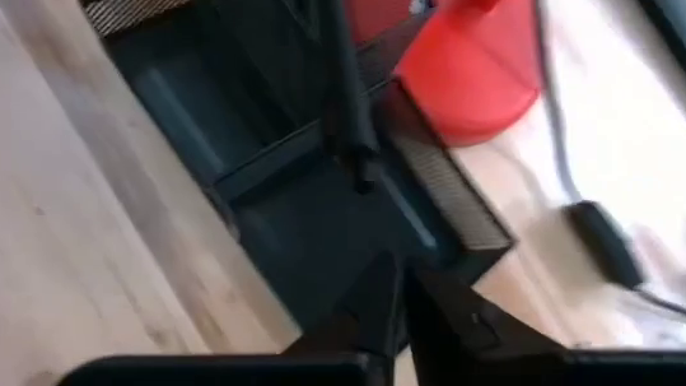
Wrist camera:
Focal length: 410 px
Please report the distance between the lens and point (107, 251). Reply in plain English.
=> The distance between the lens and point (107, 251) is 20.1 cm.
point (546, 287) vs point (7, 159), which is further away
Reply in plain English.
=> Measured from the camera, the farther of point (546, 287) and point (7, 159) is point (546, 287).
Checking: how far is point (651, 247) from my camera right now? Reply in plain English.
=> In this image, the depth of point (651, 247) is roughly 28.3 cm.
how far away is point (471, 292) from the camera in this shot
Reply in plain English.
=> The range from the camera to point (471, 292) is 7.8 cm.
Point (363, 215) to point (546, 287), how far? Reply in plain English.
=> Between point (363, 215) and point (546, 287), the distance is 12.8 cm.
